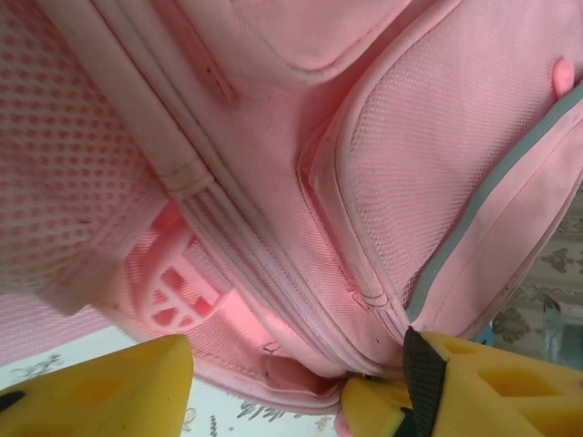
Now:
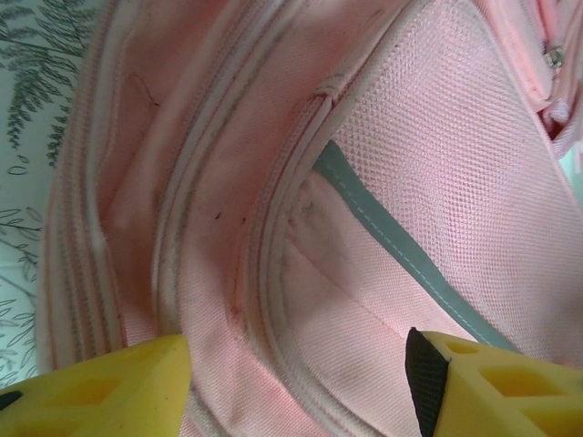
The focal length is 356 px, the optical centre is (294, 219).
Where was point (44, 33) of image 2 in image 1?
out of view
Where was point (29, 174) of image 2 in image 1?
out of view
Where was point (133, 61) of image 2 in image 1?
out of view
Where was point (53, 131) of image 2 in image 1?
out of view
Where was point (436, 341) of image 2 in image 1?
on the gripper
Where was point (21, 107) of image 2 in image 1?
out of view
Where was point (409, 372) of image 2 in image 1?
on the gripper
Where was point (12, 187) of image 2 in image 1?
out of view
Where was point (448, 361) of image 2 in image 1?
on the gripper
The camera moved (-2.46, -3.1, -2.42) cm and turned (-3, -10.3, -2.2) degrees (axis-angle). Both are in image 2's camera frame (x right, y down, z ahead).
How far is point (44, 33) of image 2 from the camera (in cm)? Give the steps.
Same point in image 1: out of view, so can't triangulate
Depth ≈ 12.1 cm
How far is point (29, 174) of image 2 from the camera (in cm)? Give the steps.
Same point in image 1: out of view, so can't triangulate
Depth ≈ 12.3 cm
